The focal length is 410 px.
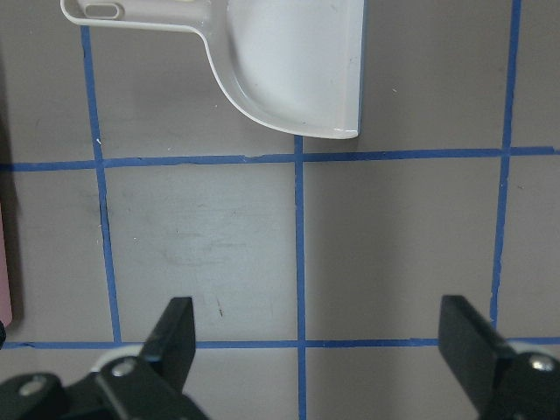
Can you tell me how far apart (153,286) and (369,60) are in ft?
1.229

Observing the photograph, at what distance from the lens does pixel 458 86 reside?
1.504ft

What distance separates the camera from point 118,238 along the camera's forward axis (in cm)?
50.5

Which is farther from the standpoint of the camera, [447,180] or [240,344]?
[240,344]

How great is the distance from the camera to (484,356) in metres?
0.111

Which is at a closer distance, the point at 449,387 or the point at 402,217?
the point at 402,217

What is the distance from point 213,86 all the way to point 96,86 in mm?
135

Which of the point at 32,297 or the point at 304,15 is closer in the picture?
the point at 304,15

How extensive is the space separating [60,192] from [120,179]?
0.250 ft

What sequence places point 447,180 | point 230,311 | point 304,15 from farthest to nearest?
point 230,311 → point 447,180 → point 304,15

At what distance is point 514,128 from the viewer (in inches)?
18.29

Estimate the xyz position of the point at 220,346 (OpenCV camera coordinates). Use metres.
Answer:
(-0.085, 0.178, 0.527)

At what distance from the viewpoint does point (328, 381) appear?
1.741 ft

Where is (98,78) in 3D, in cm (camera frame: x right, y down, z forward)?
(-21.7, -15.0, 47.1)

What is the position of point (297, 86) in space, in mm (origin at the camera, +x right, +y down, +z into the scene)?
(11, -138, 463)

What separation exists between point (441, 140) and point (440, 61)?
0.087 metres

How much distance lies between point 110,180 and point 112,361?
434 millimetres

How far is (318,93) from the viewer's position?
46.3 cm

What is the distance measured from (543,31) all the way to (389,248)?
29.2 centimetres

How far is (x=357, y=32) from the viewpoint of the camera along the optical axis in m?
0.450

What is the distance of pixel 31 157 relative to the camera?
1.606 ft

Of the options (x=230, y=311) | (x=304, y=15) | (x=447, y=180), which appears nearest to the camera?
(x=304, y=15)

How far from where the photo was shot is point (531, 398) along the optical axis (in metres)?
0.090
